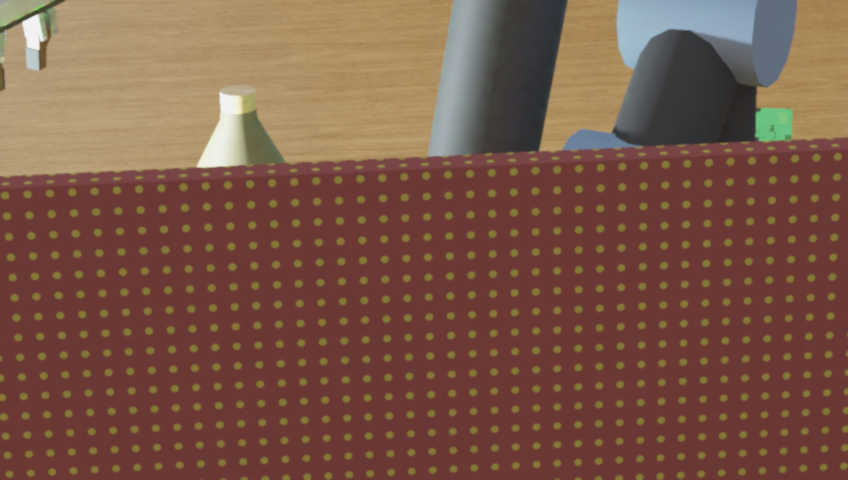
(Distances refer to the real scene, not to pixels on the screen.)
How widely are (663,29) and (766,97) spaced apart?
3.258m

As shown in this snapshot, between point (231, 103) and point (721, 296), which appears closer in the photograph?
point (721, 296)

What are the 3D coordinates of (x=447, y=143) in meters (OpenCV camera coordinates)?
(0.017, -0.071, 1.755)

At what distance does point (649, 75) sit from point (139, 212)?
17.53 inches

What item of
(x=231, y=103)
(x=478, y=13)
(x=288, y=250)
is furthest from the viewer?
(x=231, y=103)

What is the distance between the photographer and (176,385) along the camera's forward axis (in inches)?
53.64

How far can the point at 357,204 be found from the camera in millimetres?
1330

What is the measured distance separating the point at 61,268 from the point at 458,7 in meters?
0.488

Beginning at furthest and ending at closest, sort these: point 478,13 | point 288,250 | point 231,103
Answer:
1. point 231,103
2. point 478,13
3. point 288,250

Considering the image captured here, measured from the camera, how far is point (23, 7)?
1.923 meters

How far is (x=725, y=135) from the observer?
1.665 metres

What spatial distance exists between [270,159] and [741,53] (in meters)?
0.540

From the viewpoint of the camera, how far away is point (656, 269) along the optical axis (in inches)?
53.49

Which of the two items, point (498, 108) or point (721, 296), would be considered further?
point (498, 108)

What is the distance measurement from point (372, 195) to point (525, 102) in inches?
16.67

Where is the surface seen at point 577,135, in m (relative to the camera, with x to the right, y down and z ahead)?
(0.105, -0.071, 1.627)

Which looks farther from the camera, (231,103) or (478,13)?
(231,103)

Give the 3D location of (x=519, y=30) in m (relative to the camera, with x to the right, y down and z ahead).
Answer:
(0.068, -0.150, 1.702)

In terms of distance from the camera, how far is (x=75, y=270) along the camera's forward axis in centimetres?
133.2

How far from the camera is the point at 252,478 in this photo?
138.8cm

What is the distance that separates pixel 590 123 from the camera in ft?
15.477

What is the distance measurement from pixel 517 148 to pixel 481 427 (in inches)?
15.91

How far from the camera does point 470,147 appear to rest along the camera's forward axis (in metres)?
1.745
